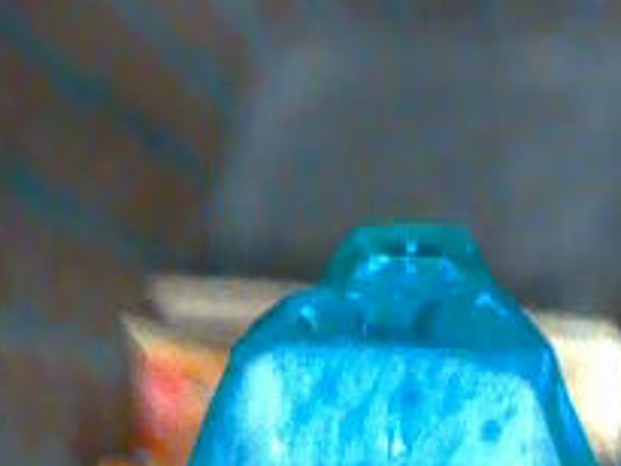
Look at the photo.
Does the point at (113, 68) sit beyond the 10 cm mark from the camera? Answer yes or no.
Answer:
Yes.
How far does the camera sit from the point at (437, 406) (cm)?
Answer:
About 6.8 cm.
Does the point at (449, 379) lie farther from the camera than the point at (486, 128)? Answer yes or no.
Answer:
No.
distance from camera to the point at (431, 113) (cm)?
Answer:
About 37.5 cm.
Find out if the point at (525, 431) is farther than 5 cm from the camera
Answer yes or no.
Answer:
Yes.
the camera and the point at (598, 331) less than 10 cm apart? Answer yes or no.
Answer:
No.
